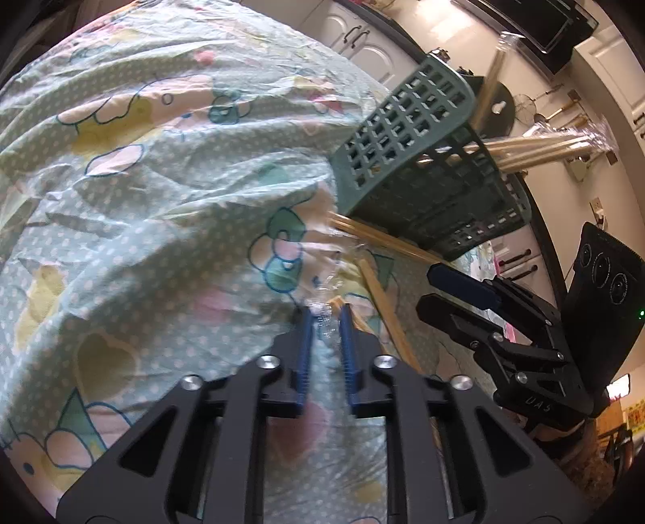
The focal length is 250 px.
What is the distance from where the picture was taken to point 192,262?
9.3 centimetres

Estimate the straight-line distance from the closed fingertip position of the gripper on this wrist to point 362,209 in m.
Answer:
0.082

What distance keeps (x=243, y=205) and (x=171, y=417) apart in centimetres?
9.4

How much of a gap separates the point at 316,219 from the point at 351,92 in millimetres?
272

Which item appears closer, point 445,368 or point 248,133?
point 248,133

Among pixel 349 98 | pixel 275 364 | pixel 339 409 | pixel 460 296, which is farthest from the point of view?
pixel 349 98

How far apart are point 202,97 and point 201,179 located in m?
0.074

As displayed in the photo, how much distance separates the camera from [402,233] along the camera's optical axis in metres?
0.202

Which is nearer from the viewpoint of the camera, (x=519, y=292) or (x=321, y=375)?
(x=321, y=375)

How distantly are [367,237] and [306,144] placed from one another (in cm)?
8.5

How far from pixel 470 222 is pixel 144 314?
0.791ft

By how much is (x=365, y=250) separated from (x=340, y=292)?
4.4cm

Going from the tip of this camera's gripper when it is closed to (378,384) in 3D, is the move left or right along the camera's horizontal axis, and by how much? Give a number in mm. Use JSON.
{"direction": "right", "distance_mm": 19}

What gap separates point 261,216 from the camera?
12.2cm

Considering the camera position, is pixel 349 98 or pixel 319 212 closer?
pixel 319 212

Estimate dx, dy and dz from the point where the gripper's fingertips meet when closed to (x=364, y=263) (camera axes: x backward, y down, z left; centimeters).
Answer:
(-3.2, -3.1, -2.8)

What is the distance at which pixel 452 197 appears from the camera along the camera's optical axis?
16.2 centimetres

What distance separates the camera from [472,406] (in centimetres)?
5.3

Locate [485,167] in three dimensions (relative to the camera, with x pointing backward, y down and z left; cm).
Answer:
(-13.1, -5.9, -10.9)

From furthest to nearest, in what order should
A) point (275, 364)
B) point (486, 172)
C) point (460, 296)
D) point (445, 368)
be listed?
point (445, 368)
point (460, 296)
point (486, 172)
point (275, 364)

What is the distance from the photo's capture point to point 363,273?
16.0 cm

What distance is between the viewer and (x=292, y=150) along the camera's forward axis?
166 millimetres

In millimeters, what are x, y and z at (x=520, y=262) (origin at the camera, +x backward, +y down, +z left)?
(-630, 19, -655)

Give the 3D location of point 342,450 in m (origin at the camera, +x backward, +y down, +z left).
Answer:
(-0.098, 0.099, -0.010)

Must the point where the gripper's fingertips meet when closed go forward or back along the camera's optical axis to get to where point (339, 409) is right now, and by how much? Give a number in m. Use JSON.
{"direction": "back", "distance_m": 0.022}

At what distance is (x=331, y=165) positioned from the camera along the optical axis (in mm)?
192

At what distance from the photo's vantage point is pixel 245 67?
0.178 m
